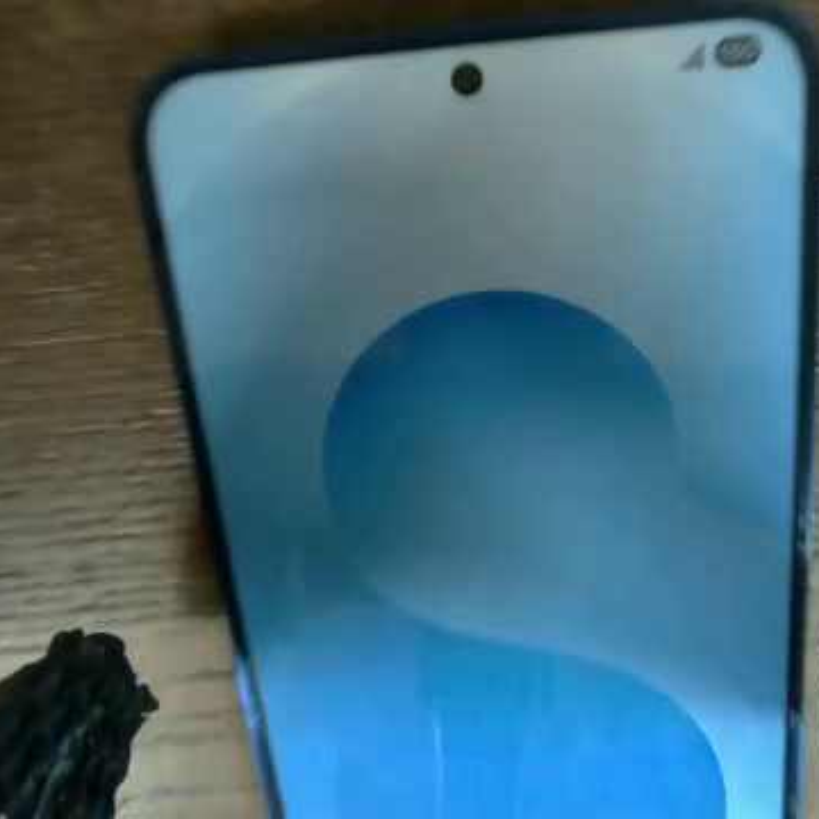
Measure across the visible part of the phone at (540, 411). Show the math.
Actual span ~ 7.8 cm
Endpoints: (187, 411), (811, 411)
Span in the image = 811 - 187 = 624 px
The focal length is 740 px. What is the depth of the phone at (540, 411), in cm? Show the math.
Distance from the camera = focal length * actual span / span in the image = 740 * 7.8 / 624 = 9.2 cm
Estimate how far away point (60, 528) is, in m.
0.104
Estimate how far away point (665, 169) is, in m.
0.082
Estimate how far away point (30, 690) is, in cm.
7.5
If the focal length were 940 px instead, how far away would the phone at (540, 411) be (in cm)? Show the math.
Distance from the camera = focal length * actual span / span in the image = 940 * 7.8 / 624 = 11.8 cm
